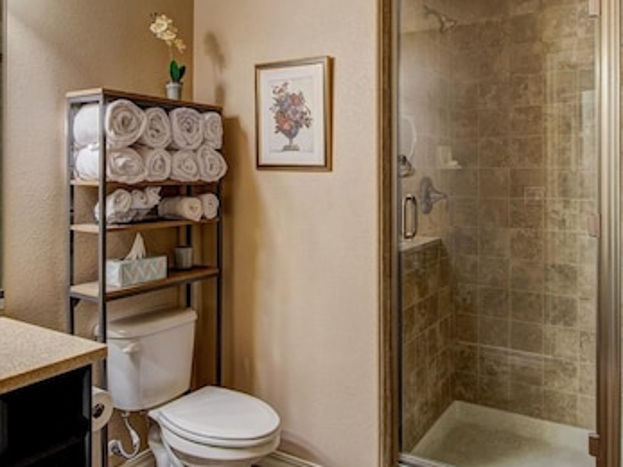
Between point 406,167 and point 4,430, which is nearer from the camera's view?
point 4,430

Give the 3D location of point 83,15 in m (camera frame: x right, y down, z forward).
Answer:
(-0.94, -0.90, 2.13)

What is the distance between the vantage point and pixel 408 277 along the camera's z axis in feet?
7.88

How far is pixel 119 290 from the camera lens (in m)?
2.06

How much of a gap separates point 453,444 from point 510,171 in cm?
128

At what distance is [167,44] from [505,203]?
70.0 inches

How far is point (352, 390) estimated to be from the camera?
7.62 feet

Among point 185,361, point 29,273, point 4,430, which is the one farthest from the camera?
point 185,361

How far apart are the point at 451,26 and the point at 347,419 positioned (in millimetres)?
1789

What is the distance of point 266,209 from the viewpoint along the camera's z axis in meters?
2.51

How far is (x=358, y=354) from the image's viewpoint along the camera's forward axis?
2.30m

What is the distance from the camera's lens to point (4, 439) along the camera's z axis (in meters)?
1.39

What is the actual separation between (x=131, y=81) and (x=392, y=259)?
1.41 m

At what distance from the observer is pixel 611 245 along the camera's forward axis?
1.94 m

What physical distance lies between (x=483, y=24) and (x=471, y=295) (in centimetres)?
129

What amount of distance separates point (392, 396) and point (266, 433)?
2.08 ft

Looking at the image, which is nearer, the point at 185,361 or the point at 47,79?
the point at 47,79

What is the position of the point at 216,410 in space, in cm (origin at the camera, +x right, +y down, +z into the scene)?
(-38, 69, 212)

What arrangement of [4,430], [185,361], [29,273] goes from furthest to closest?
[185,361]
[29,273]
[4,430]

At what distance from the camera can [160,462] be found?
2294mm

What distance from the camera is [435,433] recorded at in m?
2.54

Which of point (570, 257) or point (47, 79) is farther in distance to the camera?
point (570, 257)

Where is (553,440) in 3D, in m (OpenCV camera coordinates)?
(1.06, 0.90, 2.41)
